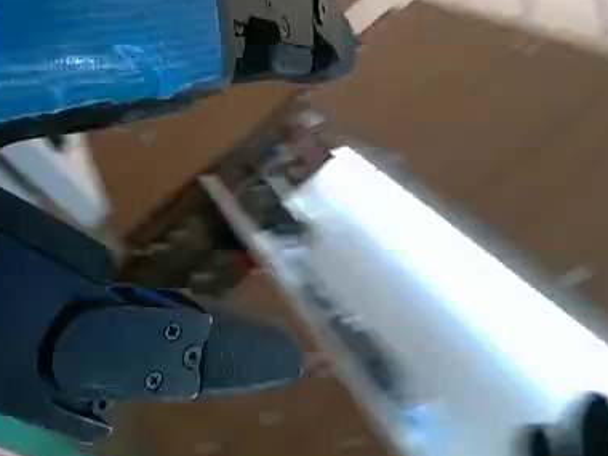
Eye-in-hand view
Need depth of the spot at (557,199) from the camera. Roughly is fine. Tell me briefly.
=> The spot at (557,199) is at a depth of 217 centimetres.
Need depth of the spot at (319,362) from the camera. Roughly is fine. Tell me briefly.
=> The spot at (319,362) is at a depth of 220 centimetres.
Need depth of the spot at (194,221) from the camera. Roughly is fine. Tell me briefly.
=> The spot at (194,221) is at a depth of 321 centimetres.
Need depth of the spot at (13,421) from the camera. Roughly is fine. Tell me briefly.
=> The spot at (13,421) is at a depth of 51 centimetres.
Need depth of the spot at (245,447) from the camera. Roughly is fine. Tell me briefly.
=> The spot at (245,447) is at a depth of 210 centimetres.
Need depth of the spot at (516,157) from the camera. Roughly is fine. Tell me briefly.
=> The spot at (516,157) is at a depth of 237 centimetres.
